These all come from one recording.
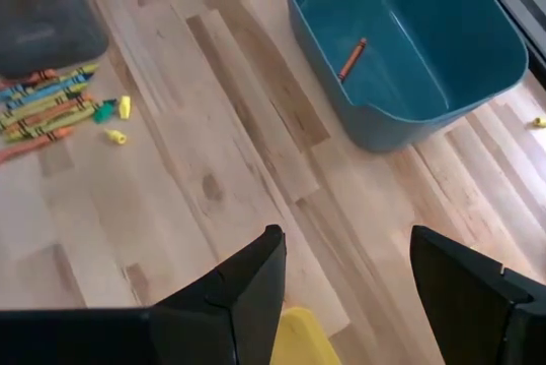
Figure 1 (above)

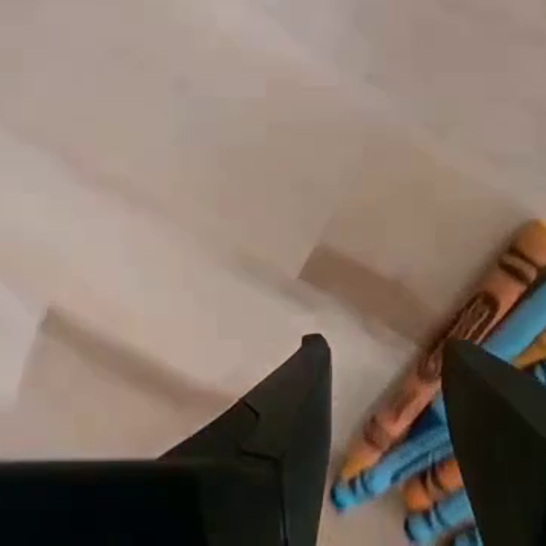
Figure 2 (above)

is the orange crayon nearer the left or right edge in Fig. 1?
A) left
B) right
B) right
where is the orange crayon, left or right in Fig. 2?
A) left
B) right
B) right
